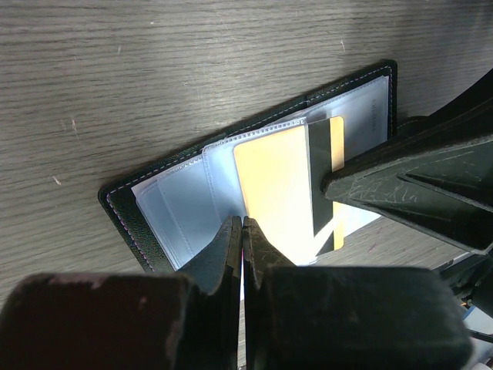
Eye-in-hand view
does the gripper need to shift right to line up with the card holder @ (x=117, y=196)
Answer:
no
